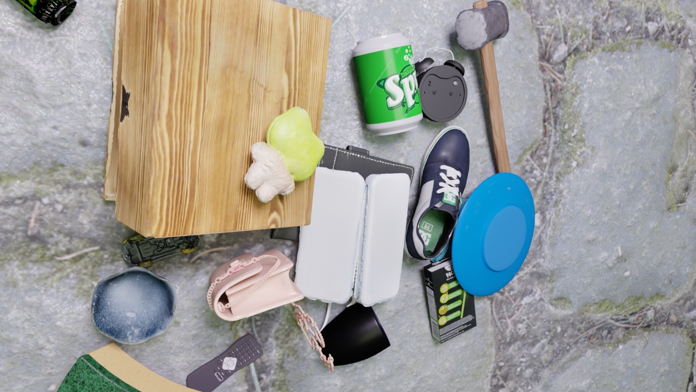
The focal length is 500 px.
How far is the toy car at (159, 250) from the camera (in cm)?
70.9
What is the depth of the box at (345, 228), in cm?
76.2
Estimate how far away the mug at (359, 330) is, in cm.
81.1
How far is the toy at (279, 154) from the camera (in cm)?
58.9
